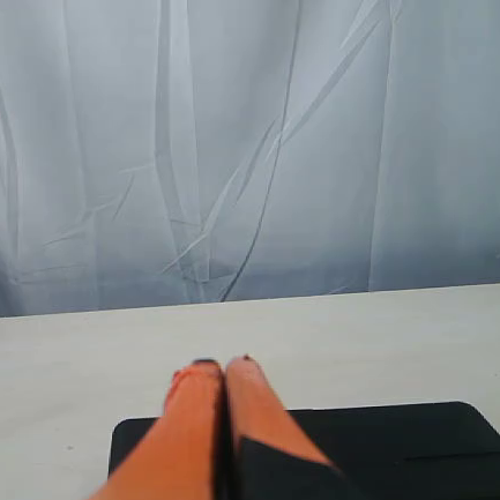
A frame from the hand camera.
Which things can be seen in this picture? Orange and black gripper fingers, a flat black object with rounded corners, a pale tabletop, and a wrinkled grey sheet with a thin dark line running down it.
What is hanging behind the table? A creased, greyish sheet or curtain
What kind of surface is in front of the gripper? A pale, light-coloured tabletop
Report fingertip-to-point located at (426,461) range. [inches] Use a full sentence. The gap from the gripper tips to the point located at (426,461) is around 13 inches.
